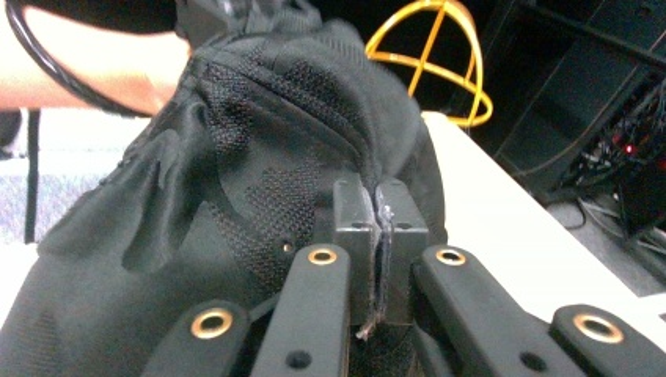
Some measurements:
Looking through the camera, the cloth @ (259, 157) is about 118 mm away.
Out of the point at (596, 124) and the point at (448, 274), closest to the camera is the point at (448, 274).
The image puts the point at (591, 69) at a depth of 1259 mm.
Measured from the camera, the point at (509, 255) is 458 mm away.
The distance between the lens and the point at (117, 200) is 115 mm.
